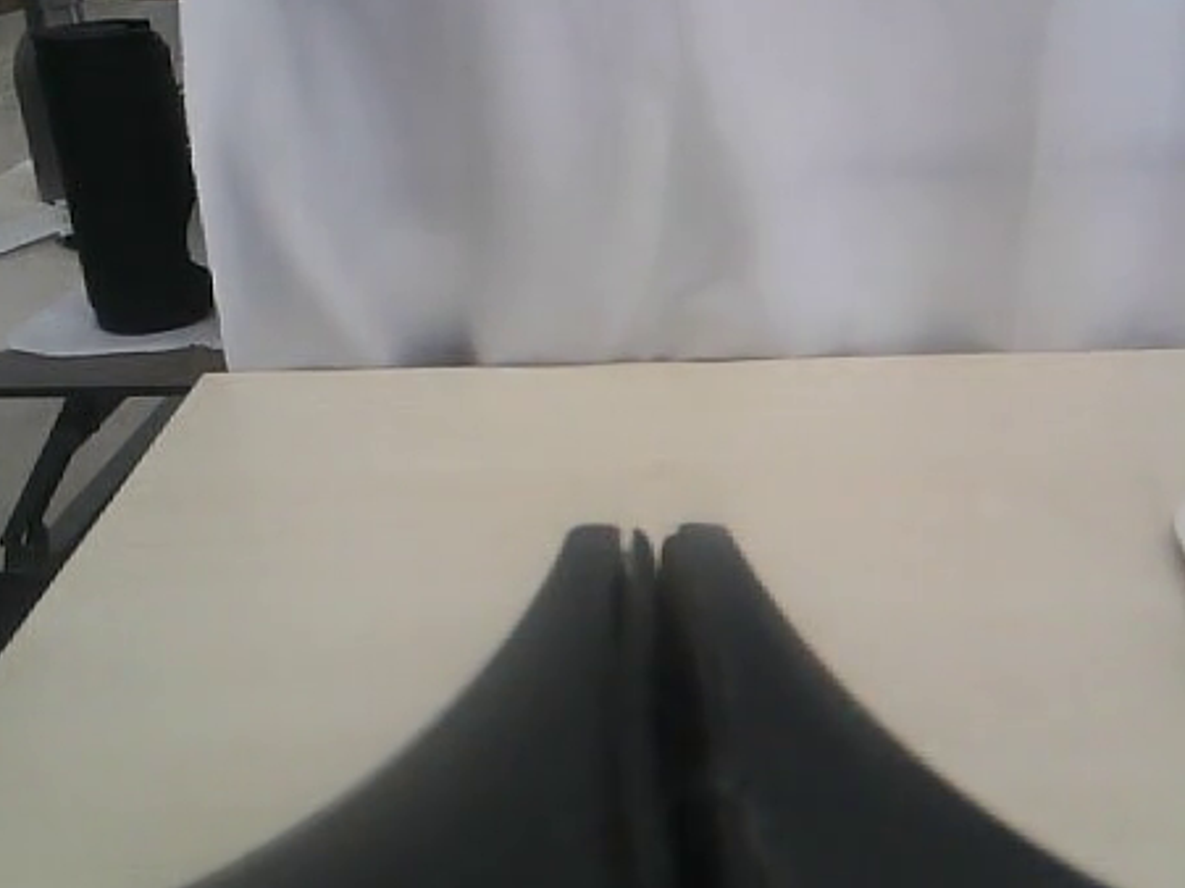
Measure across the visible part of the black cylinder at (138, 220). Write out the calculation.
Real size: about 17.8 cm
Edge pixels: (95, 22), (163, 330)
Apparent size = sqrt((163 - 95)^2 + (330 - 22)^2) = 315 px
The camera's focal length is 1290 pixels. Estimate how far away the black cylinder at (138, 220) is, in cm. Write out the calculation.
Depth = focal length * real size / apparent size = 1290 * 17.8 / 315 = 72.9 cm
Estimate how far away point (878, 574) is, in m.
0.51
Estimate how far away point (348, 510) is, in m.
0.56
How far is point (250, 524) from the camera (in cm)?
55.8
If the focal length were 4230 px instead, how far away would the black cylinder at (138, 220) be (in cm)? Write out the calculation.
Depth = focal length * real size / apparent size = 4230 * 17.8 / 315 = 239.0 cm
